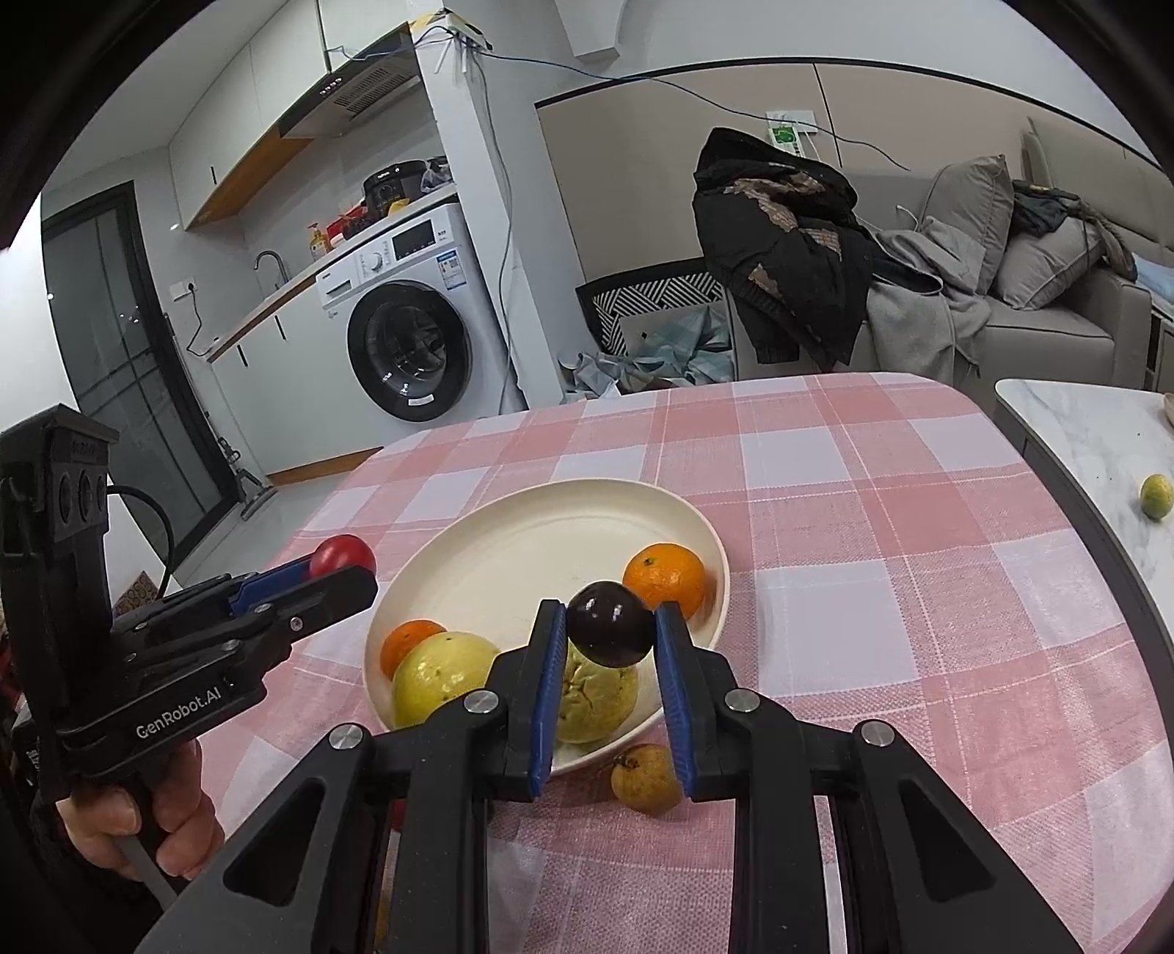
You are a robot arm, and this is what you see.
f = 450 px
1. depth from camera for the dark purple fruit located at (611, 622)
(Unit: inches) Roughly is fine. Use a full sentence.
The depth of the dark purple fruit located at (611, 622) is 5 in.
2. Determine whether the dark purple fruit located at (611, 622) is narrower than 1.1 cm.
No.
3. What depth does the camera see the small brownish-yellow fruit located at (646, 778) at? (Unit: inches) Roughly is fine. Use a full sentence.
The distance between the lens and the small brownish-yellow fruit located at (646, 778) is 5 in.
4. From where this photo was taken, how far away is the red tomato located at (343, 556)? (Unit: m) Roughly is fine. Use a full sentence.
The red tomato located at (343, 556) appears at a camera distance of 0.16 m.
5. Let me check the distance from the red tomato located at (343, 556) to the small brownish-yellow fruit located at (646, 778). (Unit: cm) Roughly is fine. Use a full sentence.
A straight line from the red tomato located at (343, 556) to the small brownish-yellow fruit located at (646, 778) would be 14 cm long.
